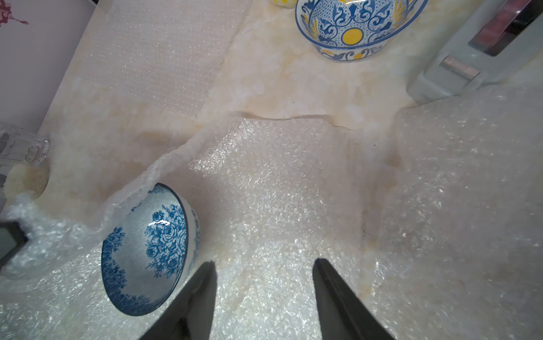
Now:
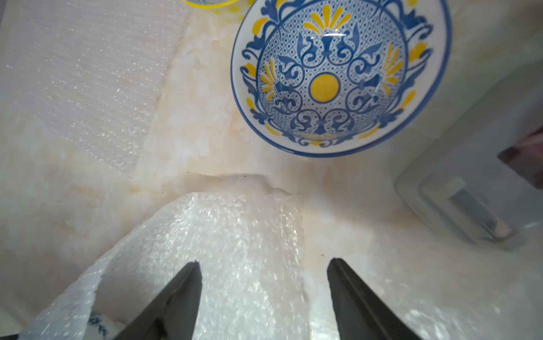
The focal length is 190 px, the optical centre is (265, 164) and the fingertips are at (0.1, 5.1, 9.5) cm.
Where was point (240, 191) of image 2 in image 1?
[289, 113]
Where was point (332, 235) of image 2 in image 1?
[364, 129]
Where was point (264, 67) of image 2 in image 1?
[312, 22]
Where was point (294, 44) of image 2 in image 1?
[331, 11]
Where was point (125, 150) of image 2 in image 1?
[193, 98]
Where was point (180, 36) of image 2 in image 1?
[240, 22]
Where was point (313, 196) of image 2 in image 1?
[347, 106]
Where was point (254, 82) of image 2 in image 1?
[306, 28]
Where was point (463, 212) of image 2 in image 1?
[451, 71]
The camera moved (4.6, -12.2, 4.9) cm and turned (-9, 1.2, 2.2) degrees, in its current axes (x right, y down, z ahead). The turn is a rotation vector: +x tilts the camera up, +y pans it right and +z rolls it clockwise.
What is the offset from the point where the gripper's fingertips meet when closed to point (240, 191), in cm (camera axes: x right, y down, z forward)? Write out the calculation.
Match in image 1: (289, 113)
Lens distortion: small
Corrected for the turn = (289, 113) rotated by (9, -1.2, -2.2) degrees = (284, 79)
Parallax in y = 79 − 191 = -112 px
Pixels from centre = 79 − 164 = -85 px
Depth = (focal length × move down − pixels from centre × move ahead) / parallax = (190 × (-12.2) − (-85) × 4.9) / (-112) = (-2318 − (-416.5)) / (-112) = -1901.5 / (-112) = 17.0 cm
Right of the camera ≈ -2.2 cm
Down from the camera ≈ 2.2 cm
Offset = (right, down, depth) − fingertips = (-2.2, 2.2, 17.0) − (0.1, 5.1, 9.5) = (-2.3, -2.9, 7.5) cm
Between the fingers? no
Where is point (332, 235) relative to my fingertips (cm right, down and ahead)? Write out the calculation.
Match in image 1: (364, 129)
Lens distortion: small
Corrected for the turn = (364, 129) rotated by (9, -1.2, -2.2) degrees = (361, 94)
Parallax in y = 94 − 235 = -141 px
Pixels from centre = 94 − 164 = -70 px
Depth = (focal length × move down − pixels from centre × move ahead) / parallax = (190 × (-12.2) − (-70) × 4.9) / (-141) = (-2318 − (-343)) / (-141) = -1975 / (-141) = 14.0 cm
Right of the camera ≈ 5.0 cm
Down from the camera ≈ 4.9 cm
Offset = (right, down, depth) − fingertips = (5.0, 4.9, 14.0) − (0.1, 5.1, 9.5) = (4.9, -0.2, 4.5) cm
Between the fingers? no
